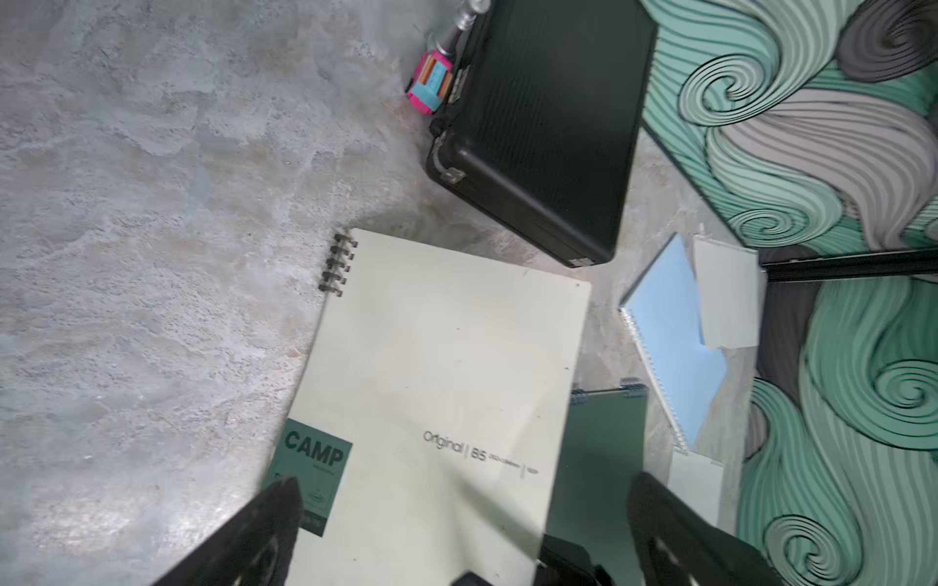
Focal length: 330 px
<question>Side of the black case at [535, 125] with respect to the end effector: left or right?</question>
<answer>Should be right.</answer>
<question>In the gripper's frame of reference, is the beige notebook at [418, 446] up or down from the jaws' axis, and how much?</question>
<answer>You'd move 8.8 cm down.</answer>
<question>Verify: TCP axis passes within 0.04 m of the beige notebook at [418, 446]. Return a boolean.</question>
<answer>False</answer>
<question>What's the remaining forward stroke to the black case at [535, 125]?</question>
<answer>26.3 cm along the approach axis.</answer>
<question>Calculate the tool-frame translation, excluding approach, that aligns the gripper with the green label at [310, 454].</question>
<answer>You'd move 10.5 cm left and 10.4 cm down.</answer>
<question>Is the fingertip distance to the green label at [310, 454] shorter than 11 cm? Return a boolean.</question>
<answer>False</answer>
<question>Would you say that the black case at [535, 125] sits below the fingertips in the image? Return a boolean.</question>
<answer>False.</answer>
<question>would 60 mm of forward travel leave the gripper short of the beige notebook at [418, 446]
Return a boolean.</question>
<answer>True</answer>
